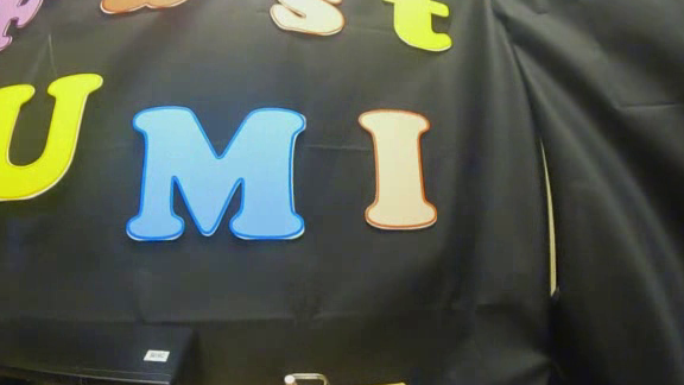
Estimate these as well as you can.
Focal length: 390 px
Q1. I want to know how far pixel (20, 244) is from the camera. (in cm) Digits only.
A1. 55.4

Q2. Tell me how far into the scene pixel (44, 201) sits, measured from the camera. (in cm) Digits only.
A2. 58.5

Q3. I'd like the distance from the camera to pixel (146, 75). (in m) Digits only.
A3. 0.684

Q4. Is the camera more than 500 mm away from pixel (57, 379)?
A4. Nope.

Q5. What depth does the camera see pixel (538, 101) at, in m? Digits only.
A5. 0.892

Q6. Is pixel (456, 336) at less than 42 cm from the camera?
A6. Nope.

